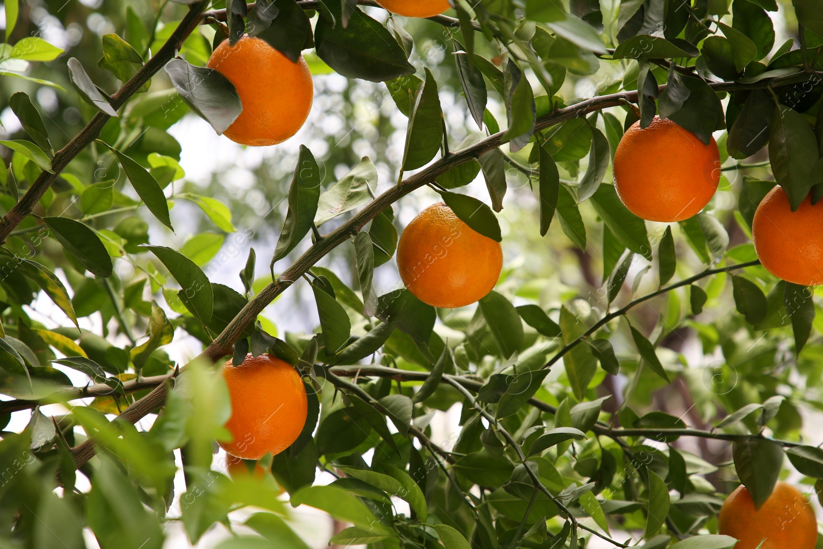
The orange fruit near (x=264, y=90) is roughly 70 mm across.
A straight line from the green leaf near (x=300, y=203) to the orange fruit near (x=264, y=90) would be 76 mm long.
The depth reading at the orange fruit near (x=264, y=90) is 524 mm.
